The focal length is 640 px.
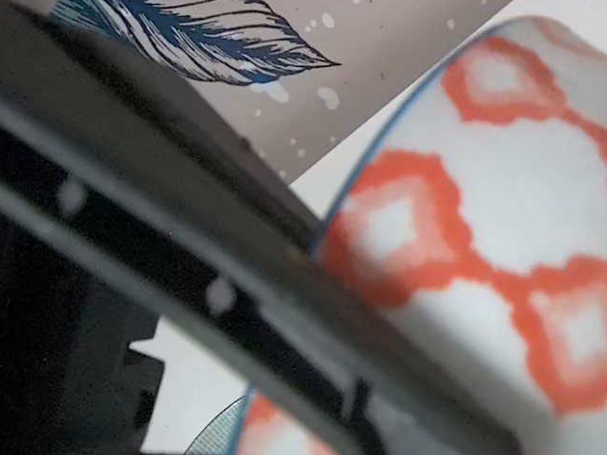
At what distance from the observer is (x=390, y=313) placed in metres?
0.067

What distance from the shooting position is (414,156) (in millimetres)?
70

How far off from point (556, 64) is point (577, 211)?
0.063 feet

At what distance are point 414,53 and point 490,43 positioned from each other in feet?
2.199

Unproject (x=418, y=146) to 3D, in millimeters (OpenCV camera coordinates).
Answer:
(13, -8, 70)

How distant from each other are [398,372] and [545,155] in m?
0.027

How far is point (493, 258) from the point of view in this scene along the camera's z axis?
0.064 metres

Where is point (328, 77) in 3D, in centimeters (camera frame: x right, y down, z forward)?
(3.1, -15.1, 69.9)

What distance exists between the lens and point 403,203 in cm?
6.8

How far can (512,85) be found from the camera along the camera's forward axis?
0.229ft

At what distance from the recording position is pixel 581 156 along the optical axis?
6.5 cm

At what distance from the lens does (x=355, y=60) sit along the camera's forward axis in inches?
27.53

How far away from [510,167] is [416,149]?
1.1 centimetres

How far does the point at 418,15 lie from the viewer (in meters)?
0.698

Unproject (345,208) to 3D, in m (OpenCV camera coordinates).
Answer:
(0.005, -0.002, 0.072)

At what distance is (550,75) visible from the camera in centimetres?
7.0
